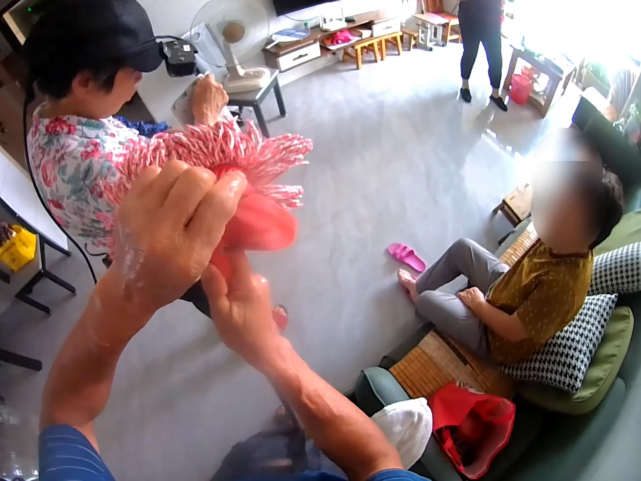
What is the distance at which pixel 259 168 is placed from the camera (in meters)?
0.24

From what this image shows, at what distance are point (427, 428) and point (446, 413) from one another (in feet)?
0.53

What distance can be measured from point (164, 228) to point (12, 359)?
3.24m

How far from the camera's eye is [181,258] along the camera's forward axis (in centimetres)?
16.8

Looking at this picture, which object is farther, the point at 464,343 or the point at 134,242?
the point at 464,343

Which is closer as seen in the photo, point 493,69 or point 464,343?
point 464,343

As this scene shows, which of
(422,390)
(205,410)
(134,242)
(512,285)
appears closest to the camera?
(134,242)

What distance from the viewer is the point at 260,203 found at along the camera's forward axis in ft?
0.83

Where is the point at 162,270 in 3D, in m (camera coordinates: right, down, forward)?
(-0.099, 0.019, 0.171)

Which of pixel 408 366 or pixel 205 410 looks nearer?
pixel 408 366

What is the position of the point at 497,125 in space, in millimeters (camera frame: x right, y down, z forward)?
(1475, -925, 2014)

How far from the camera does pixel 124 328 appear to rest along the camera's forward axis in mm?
200

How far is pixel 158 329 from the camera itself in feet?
4.22

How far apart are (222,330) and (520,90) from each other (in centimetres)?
288.4

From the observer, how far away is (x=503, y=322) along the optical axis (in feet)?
2.55

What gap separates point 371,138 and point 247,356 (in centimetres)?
193.6

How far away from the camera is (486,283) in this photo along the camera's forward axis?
1.05m

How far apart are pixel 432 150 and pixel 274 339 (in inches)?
75.08

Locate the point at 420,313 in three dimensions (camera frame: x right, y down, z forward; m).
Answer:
(0.369, 0.258, 1.026)

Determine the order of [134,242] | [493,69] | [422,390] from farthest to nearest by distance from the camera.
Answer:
[493,69], [422,390], [134,242]

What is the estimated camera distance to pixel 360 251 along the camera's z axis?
1.55m

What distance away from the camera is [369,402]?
0.70 metres

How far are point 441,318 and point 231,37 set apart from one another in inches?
67.15
